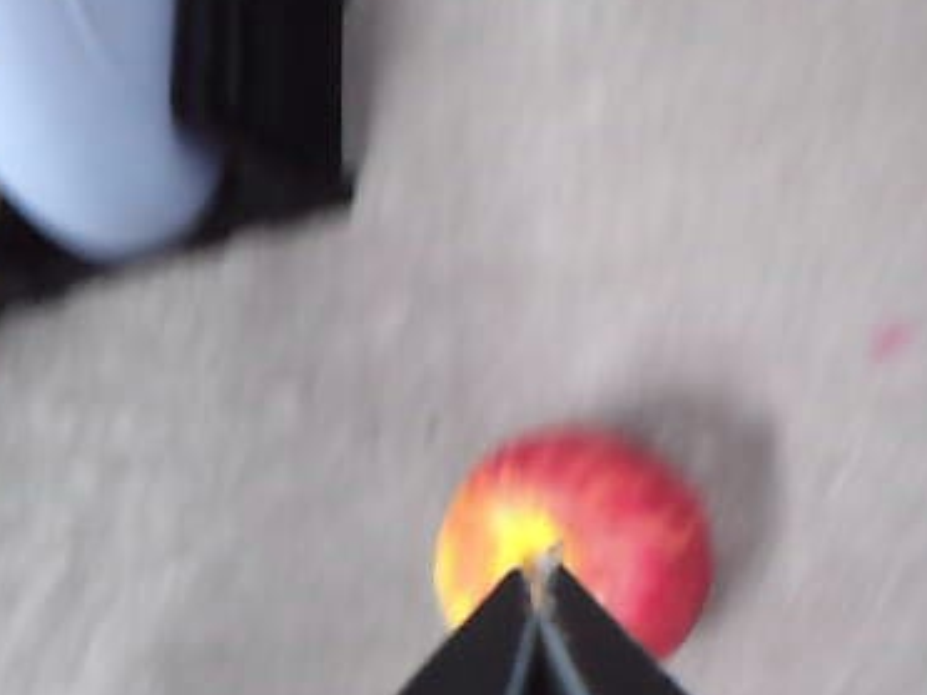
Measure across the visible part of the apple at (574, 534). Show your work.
Actual size ≈ 7.4 cm
Opposite edges: (444, 514), (713, 556)
Apparent size = √((713 - 444)² + (556 - 514)²) = 272 px
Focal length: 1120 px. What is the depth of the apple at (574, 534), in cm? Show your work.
Distance from the camera = focal length × actual size / apparent size = 1120 × 7.4 / 272 = 30.5 cm
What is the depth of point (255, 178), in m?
0.417
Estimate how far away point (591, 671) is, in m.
0.102
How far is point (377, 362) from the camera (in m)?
0.420
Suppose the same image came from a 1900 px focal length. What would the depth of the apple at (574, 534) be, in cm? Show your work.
Distance from the camera = focal length × actual size / apparent size = 1900 × 7.4 / 272 = 51.7 cm
